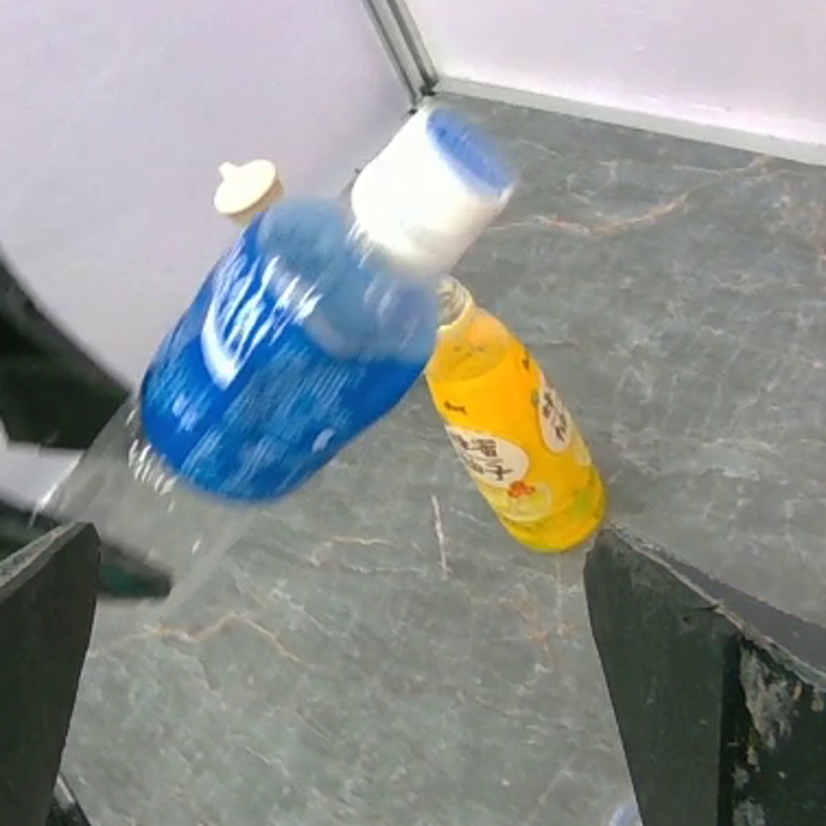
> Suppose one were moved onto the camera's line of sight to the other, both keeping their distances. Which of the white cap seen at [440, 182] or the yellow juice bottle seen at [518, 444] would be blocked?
the yellow juice bottle
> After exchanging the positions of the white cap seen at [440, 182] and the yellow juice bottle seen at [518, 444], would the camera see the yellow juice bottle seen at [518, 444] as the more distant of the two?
no
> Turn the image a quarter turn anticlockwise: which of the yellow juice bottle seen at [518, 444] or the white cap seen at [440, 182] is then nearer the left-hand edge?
the white cap
